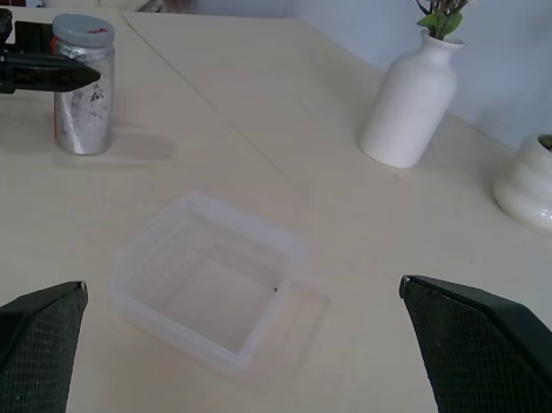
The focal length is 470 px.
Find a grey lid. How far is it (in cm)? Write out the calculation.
Pixel: (79, 29)
Endpoints: (53, 27), (114, 34)
Size in pixels = √((114 − 53)² + (34 − 27)²) = 61 px
Actual size ≈ 4.8 cm
Distance from the camera = focal length × actual size / size in pixels = 470 × 4.8 / 61 = 37.0 cm
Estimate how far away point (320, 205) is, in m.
0.456
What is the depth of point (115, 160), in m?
0.440
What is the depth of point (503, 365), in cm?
6.9
